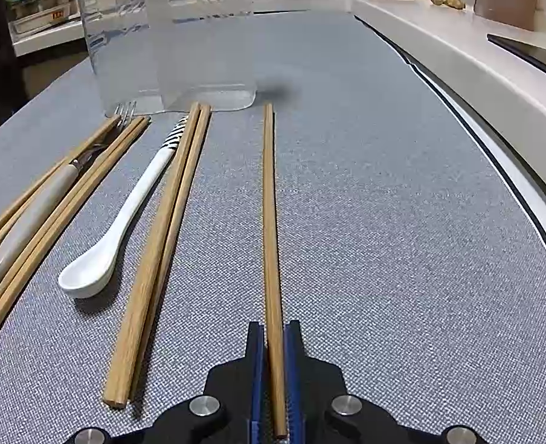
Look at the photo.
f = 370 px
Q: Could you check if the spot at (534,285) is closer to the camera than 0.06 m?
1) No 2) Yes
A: 1
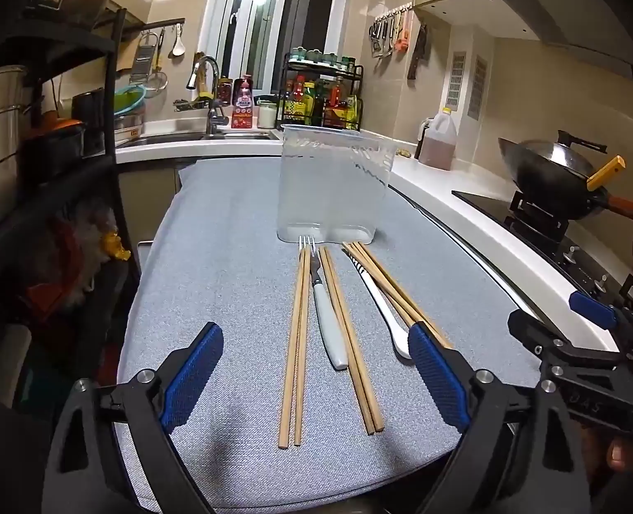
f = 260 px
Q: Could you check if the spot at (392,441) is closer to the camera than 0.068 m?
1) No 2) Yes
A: 1
